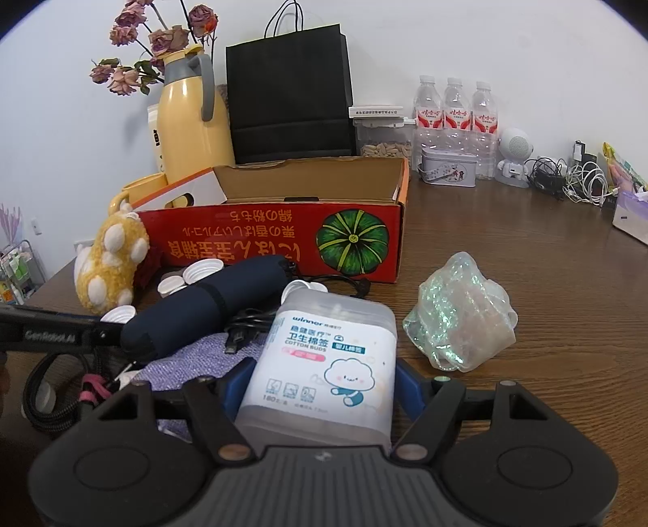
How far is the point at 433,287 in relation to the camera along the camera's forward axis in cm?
16.6

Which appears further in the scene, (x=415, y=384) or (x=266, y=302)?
(x=266, y=302)

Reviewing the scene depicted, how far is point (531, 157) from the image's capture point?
532mm

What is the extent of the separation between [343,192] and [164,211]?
0.270 meters

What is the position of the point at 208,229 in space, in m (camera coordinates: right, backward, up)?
(-0.110, -0.266, 0.059)

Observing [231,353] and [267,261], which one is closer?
[231,353]

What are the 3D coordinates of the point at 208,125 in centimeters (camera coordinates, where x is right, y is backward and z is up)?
(-20.2, -44.0, 29.0)

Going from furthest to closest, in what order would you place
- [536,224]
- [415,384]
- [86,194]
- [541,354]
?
[86,194], [536,224], [541,354], [415,384]

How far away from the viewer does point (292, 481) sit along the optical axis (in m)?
0.047

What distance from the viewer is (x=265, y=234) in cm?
25.4

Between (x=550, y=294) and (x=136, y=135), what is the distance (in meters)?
1.027

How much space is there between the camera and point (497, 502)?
37 millimetres

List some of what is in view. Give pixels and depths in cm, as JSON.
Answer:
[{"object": "red cardboard box", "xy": [259, 239], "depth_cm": 26.0}]

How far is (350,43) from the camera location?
19.54 inches

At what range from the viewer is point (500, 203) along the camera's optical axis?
432 millimetres

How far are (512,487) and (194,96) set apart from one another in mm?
586

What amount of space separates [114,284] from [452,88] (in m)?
0.688

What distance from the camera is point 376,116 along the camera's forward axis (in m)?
0.456
